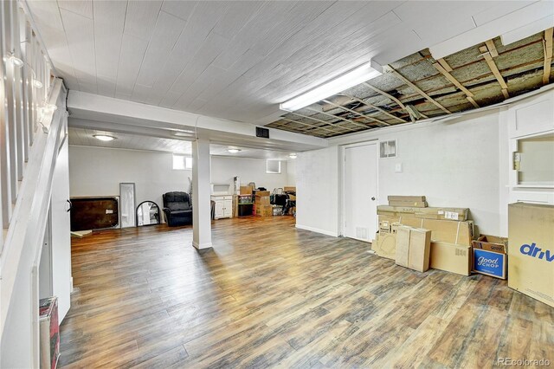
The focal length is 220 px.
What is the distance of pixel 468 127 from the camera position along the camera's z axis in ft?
11.5

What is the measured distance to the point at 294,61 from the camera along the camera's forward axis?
6.57 feet

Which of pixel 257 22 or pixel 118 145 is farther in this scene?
pixel 118 145

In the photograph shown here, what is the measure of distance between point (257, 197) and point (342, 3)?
7.70 m

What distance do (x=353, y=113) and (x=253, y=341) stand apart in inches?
126

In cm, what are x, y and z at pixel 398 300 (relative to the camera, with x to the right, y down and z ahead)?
(134, 128, 246)

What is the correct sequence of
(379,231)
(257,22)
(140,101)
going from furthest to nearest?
(379,231)
(140,101)
(257,22)

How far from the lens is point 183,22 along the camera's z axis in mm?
1521

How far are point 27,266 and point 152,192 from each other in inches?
271

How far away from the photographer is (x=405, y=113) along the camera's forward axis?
11.7 feet

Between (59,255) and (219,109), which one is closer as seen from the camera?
(59,255)

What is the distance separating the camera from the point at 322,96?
2.59 meters

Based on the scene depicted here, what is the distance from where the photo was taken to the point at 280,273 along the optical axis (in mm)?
3215

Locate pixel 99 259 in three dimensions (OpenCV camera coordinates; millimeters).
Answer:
(-3056, 1293, 3842)

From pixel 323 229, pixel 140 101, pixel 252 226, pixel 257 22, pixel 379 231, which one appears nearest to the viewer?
pixel 257 22

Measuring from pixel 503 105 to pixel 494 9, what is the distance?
7.72 ft

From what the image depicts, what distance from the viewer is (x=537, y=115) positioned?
260 cm

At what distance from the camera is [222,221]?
303 inches

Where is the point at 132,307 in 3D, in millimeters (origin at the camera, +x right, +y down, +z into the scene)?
(-1529, 1309, 2361)

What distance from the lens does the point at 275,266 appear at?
3475mm

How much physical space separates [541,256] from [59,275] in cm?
495

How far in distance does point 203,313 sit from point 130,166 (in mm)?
6324

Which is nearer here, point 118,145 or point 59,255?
point 59,255
